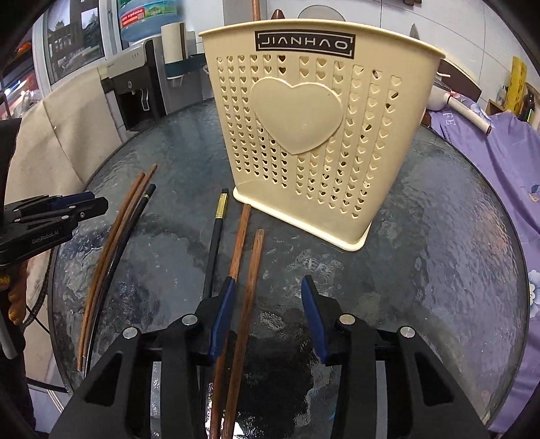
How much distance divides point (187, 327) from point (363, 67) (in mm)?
131

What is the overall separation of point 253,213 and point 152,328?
133 millimetres

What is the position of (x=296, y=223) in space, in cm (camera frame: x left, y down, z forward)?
(-2.3, -0.4, 17.7)

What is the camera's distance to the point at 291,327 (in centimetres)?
12.8

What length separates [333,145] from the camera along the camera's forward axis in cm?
10.7

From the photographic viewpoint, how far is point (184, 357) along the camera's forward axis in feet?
0.178

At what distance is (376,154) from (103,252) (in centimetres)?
24.3

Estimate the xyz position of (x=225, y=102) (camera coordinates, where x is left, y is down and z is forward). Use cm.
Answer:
(3.0, -8.6, 12.1)

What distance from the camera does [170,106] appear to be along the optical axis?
0.665 m

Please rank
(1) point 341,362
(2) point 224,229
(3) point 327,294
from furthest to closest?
1. (2) point 224,229
2. (3) point 327,294
3. (1) point 341,362

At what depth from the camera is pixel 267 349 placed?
0.119 m

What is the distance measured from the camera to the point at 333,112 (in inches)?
3.55

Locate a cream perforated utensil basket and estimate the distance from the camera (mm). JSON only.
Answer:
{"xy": [313, 134], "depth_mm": 107}

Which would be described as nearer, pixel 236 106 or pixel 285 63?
pixel 285 63

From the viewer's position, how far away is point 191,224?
18.6cm

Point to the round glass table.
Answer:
(438, 243)

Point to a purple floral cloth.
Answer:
(499, 162)

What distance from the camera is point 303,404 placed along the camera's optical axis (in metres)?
0.094

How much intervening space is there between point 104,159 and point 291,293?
3.509ft

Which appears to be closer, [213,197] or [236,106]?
[236,106]
